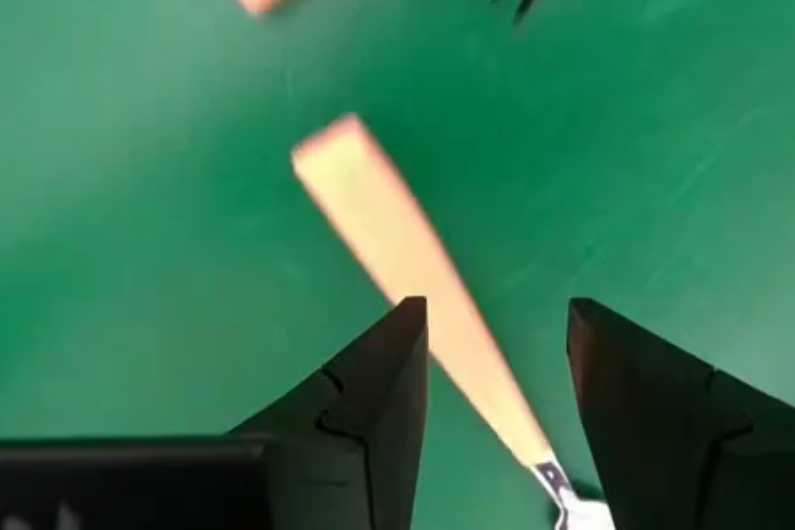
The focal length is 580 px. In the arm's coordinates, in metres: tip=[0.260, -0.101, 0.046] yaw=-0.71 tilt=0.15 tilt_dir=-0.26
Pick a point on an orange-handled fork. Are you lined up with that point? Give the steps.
Orange-handled fork: pixel (408, 279)
Where the gripper would land: (459, 239)
Gap right in the image: about -0.015 m
Gap up in the image: about -0.010 m
Image right, in the arm's axes = (cos(yaw), sin(yaw)) = (cos(-0.71), sin(-0.71)) = (0.758, -0.652)
Image up, in the arm's axes = (-sin(yaw), cos(yaw)) = (0.652, 0.758)
Move = gap right * image right + gap up * image up = -0.015 * (0.758, -0.652) + (-0.010) * (0.652, 0.758) = (-0.018, 0.002) m
New position = tip + move = (0.260, -0.101) + (-0.018, 0.002) = (0.242, -0.099) m
Distance to move = sqrt((-0.018)^2 + 0.002^2) = 0.018 m
Lined up (within 0.02 m)? 0.018 < 0.02, so yes
